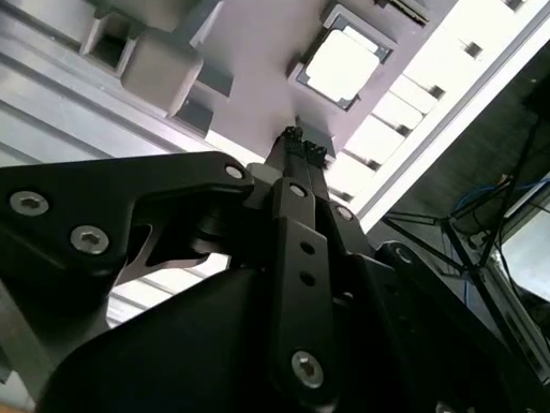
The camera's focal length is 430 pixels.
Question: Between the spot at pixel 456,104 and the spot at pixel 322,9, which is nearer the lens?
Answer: spot at pixel 322,9

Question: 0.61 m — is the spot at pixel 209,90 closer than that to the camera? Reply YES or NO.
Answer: YES.

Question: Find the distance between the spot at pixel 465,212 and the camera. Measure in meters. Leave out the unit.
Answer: 1.331

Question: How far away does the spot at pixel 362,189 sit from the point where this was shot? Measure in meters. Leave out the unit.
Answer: 0.394

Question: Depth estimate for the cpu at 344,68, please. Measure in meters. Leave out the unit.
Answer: 0.308

